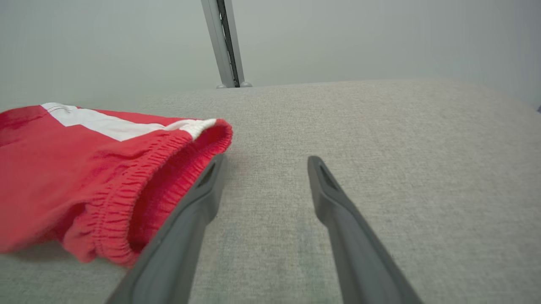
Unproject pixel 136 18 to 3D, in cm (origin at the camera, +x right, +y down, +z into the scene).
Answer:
(-34.0, -33.6, 51.7)

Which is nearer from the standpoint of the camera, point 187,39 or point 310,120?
point 310,120

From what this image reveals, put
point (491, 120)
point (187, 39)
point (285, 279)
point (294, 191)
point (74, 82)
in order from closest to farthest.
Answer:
point (285, 279) < point (294, 191) < point (491, 120) < point (187, 39) < point (74, 82)

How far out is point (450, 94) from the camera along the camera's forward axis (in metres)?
0.263

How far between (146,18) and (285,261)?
650 millimetres

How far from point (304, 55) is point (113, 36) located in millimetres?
521

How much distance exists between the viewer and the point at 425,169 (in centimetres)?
16.7

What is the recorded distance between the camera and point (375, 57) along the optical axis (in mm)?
559

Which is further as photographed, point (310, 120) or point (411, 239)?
point (310, 120)

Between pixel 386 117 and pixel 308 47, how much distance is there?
0.406m

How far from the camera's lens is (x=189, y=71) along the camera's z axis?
0.605 meters

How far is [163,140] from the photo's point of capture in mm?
132

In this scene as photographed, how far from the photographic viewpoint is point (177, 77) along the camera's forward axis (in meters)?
0.616

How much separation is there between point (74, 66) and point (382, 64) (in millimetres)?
902

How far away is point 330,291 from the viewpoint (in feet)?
0.366

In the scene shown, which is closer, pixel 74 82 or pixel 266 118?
pixel 266 118

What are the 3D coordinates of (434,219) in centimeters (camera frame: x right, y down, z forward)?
(11.1, 4.7, 13.6)

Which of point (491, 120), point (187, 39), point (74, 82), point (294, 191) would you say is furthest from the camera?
point (74, 82)

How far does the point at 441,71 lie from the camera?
56.8 cm

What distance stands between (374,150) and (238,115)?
157 millimetres

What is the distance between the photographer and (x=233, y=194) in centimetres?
16.4

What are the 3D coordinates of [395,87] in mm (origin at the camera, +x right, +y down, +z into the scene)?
(179, -89, 292)

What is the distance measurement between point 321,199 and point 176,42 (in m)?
0.625
